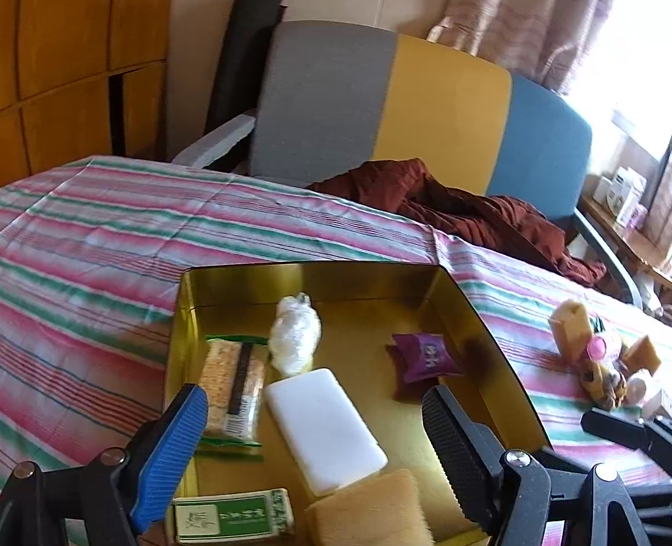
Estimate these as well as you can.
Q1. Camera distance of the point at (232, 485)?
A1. About 19.6 centimeters from the camera.

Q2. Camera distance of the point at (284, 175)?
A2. About 103.8 centimeters from the camera.

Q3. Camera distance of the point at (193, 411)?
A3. About 10.0 centimeters from the camera.

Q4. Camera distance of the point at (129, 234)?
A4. About 39.4 centimeters from the camera.

